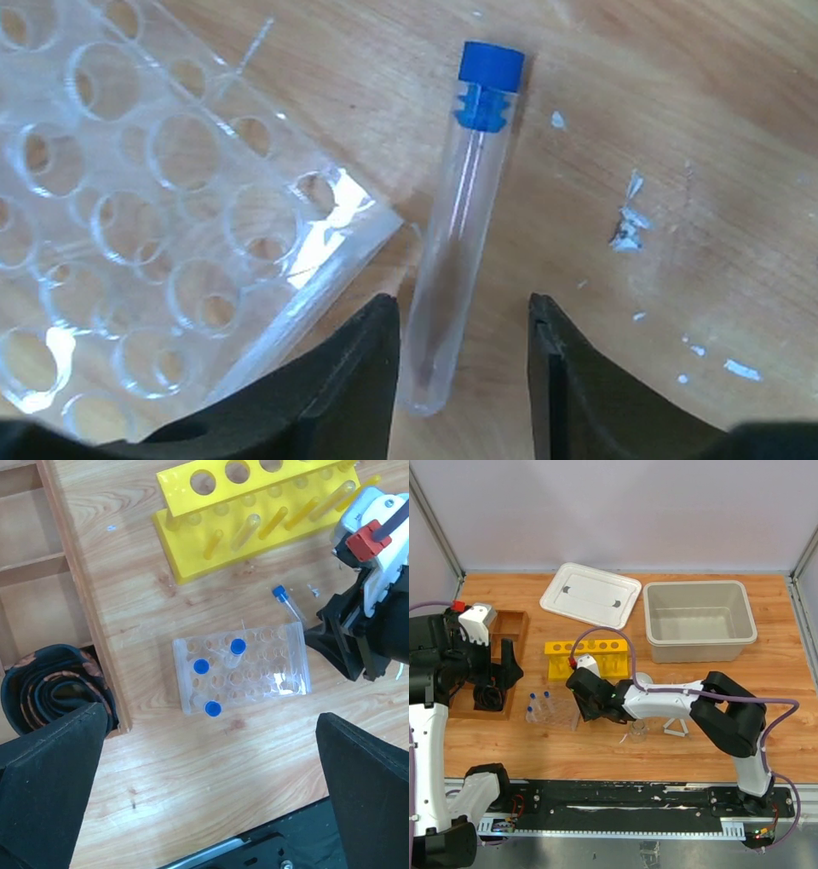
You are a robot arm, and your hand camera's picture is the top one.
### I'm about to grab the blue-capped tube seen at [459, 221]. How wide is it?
Roughly 1.3 centimeters.

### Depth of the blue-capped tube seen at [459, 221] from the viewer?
Roughly 15.0 centimeters.

